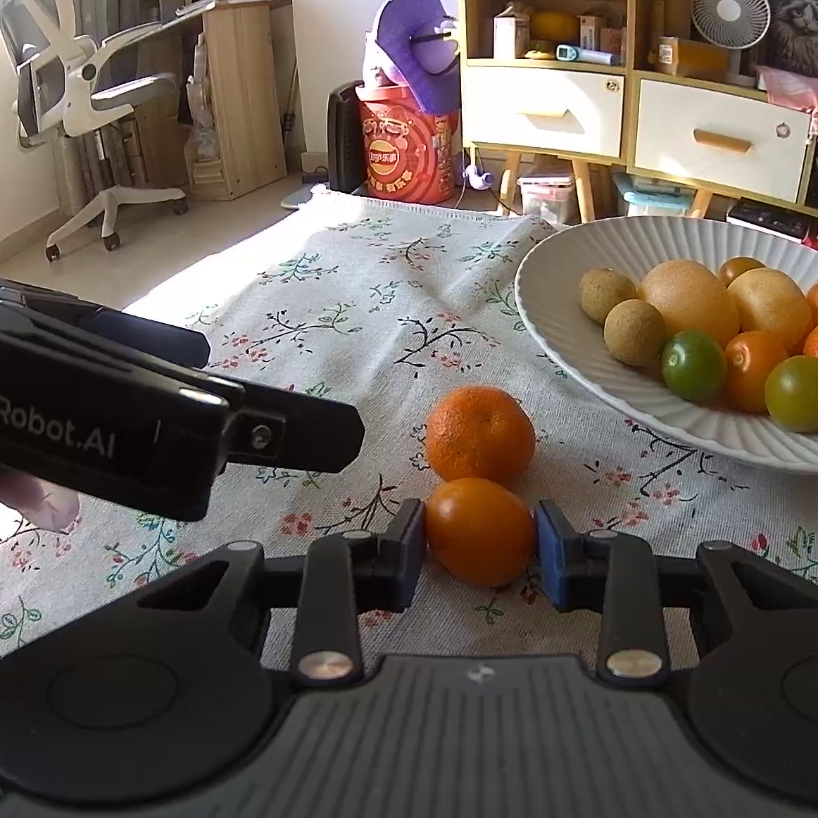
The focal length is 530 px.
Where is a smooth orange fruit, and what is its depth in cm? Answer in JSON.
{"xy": [481, 533], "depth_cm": 12.8}
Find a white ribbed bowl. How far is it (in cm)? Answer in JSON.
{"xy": [625, 244], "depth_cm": 27.6}
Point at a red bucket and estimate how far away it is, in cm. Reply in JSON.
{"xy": [406, 143], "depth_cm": 122.7}
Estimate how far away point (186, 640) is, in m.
0.06
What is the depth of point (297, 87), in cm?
151.9
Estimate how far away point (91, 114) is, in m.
1.06
